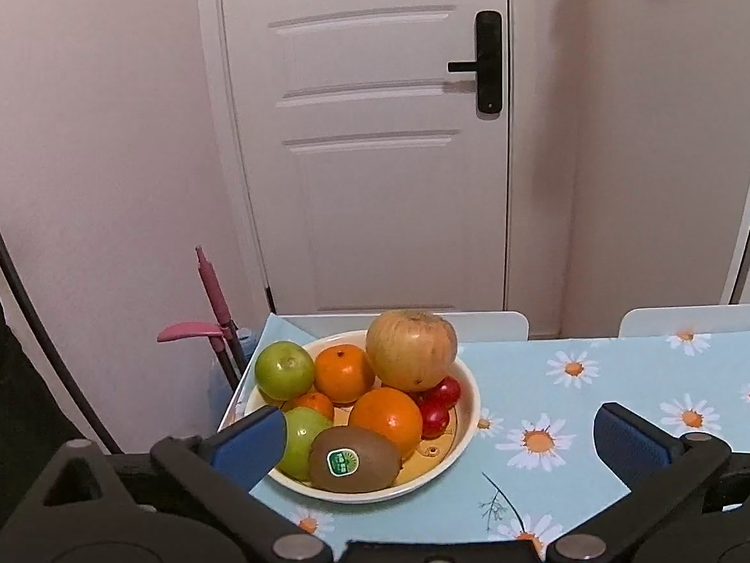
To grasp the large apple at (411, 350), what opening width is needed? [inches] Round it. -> ~3 inches
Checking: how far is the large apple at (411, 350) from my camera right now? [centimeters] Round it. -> ~36 centimeters
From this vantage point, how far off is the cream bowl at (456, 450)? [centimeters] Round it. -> ~34 centimeters
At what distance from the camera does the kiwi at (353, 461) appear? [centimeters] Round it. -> ~31 centimeters
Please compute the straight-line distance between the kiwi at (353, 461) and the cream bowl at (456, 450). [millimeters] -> ~80 millimeters
